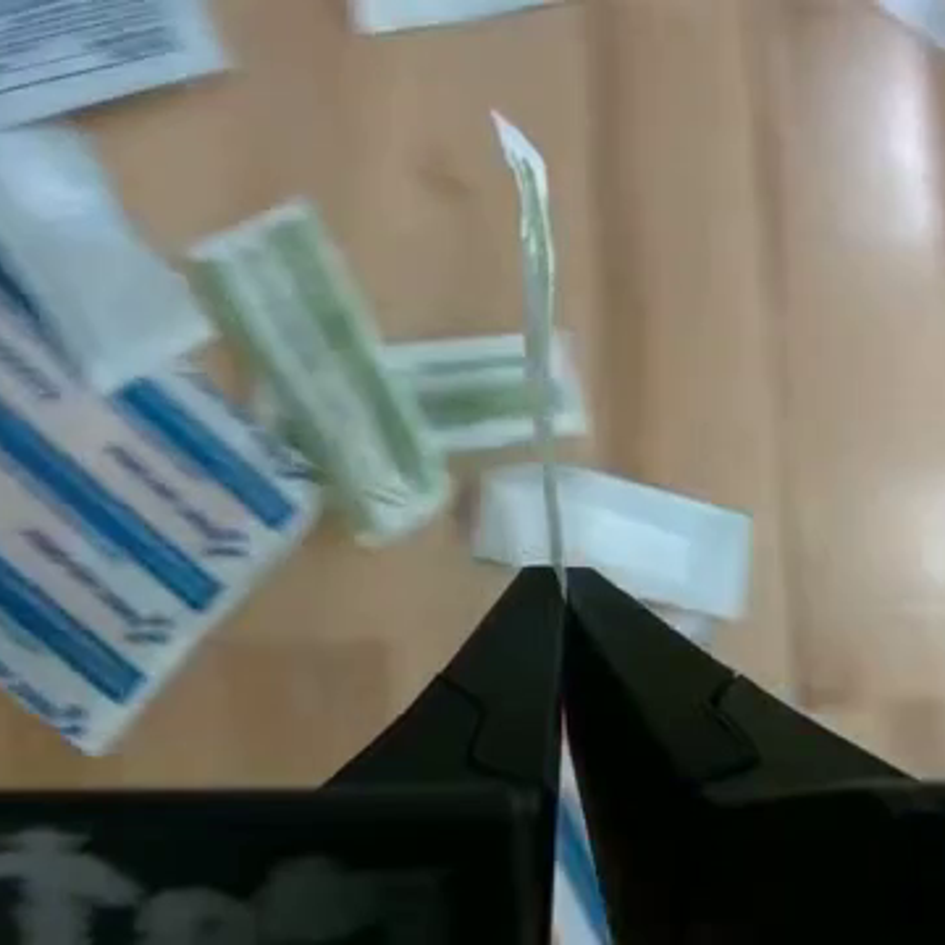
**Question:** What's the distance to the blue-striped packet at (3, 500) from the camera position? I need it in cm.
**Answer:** 13.1 cm.

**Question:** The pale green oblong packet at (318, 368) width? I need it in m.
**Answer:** 0.022 m.

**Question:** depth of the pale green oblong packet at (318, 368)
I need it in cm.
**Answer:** 15.1 cm.

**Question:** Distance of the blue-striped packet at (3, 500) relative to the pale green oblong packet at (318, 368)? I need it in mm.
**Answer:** 54 mm.

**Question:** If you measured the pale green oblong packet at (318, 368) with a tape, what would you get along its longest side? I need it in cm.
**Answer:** 6.1 cm.

